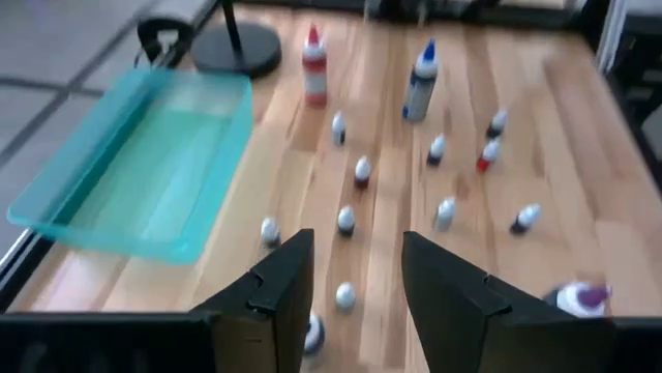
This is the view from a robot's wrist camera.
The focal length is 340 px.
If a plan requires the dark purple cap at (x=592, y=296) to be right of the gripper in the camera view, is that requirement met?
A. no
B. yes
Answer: B. yes
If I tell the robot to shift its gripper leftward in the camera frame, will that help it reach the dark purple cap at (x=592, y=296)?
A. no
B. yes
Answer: A. no
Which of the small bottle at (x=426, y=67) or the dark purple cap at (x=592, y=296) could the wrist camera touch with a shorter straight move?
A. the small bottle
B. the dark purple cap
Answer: B. the dark purple cap
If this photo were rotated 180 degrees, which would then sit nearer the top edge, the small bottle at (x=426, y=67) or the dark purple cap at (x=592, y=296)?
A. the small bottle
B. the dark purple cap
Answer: B. the dark purple cap
